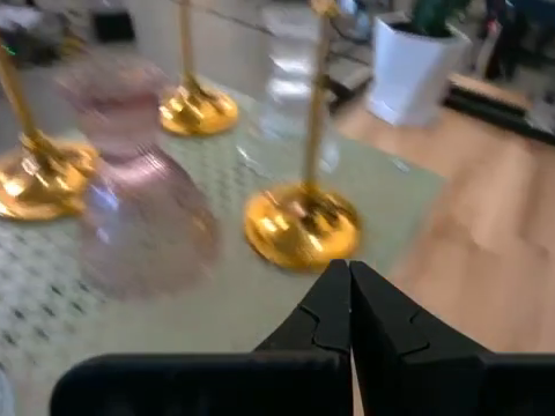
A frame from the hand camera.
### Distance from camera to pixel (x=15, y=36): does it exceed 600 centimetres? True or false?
False

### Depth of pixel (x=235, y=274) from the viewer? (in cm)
18.4 centimetres

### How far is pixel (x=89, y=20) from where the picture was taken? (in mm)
2765 millimetres

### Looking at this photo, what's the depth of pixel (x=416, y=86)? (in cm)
55.3 centimetres

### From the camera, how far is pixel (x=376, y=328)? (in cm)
7.1 centimetres

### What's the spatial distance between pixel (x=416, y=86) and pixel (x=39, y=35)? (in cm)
286.8 centimetres

